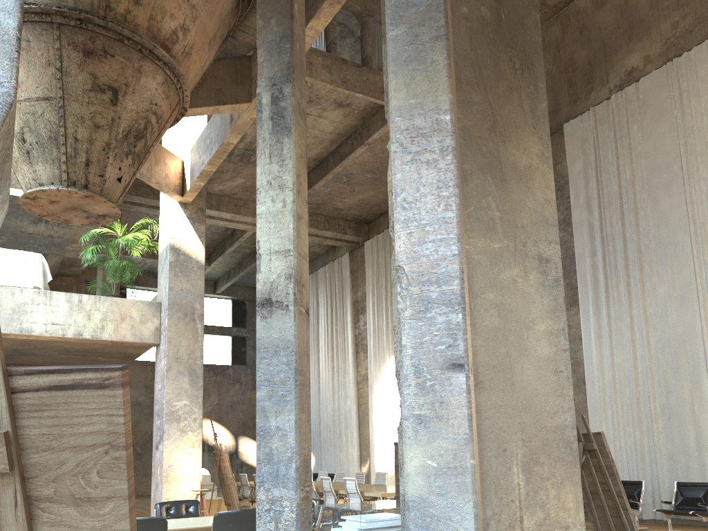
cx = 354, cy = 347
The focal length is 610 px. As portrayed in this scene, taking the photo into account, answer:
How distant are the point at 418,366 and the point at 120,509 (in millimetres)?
2213

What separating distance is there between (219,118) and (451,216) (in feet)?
21.7

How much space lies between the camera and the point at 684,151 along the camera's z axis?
11245 millimetres

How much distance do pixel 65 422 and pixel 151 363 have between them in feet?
87.4

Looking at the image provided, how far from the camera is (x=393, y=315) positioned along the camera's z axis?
4.35 metres

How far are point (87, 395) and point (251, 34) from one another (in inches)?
296

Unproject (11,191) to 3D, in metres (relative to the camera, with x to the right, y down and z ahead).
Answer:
(-6.13, -2.79, 10.87)

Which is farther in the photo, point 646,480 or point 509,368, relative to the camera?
point 646,480

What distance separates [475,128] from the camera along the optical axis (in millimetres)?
4214

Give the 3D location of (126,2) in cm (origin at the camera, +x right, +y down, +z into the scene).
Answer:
(-185, -281, 494)

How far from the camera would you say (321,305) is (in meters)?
23.6

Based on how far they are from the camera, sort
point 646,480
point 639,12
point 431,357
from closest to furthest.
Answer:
point 431,357 < point 646,480 < point 639,12

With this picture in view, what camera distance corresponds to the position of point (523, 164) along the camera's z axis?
14.5ft

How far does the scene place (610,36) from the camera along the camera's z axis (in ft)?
42.8

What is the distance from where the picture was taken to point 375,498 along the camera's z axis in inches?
529

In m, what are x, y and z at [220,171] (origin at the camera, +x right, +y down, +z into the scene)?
(-3.76, -4.95, 17.09)

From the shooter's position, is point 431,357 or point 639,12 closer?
point 431,357

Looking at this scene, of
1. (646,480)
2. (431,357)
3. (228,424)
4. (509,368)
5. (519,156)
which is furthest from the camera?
(228,424)

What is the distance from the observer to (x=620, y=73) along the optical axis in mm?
12783

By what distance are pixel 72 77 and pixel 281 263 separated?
234cm

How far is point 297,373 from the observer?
174 inches

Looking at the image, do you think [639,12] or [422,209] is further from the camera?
[639,12]

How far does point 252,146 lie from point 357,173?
3227 millimetres
